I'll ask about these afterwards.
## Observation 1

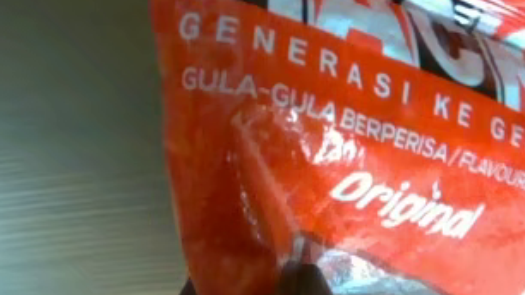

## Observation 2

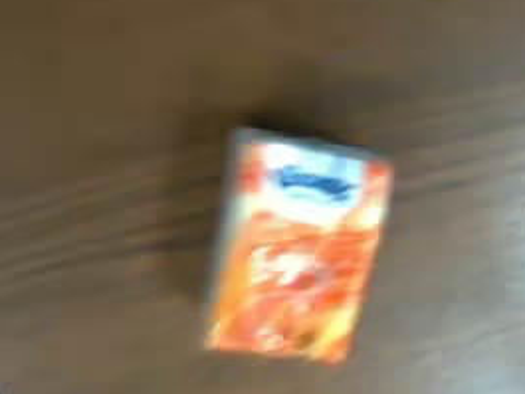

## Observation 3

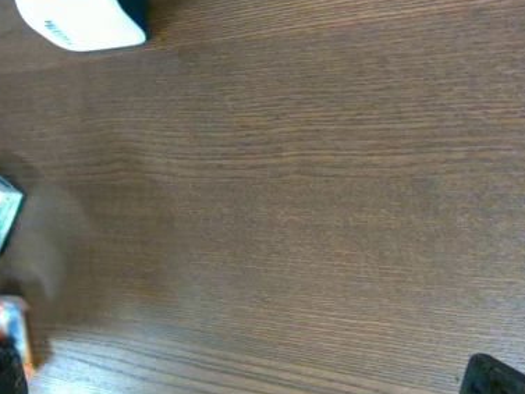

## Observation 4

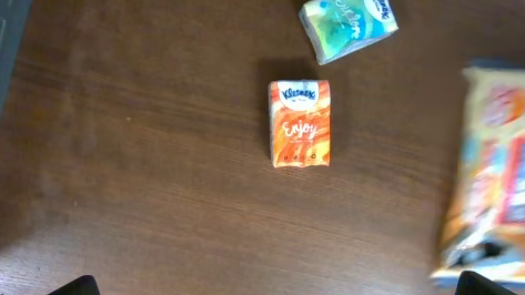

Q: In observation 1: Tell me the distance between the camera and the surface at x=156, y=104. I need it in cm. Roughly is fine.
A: 14
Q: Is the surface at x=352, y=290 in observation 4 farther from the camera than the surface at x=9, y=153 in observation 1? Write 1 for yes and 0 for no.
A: 1
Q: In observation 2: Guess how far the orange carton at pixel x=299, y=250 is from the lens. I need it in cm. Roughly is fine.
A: 21
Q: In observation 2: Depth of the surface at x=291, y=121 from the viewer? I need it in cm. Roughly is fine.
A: 23
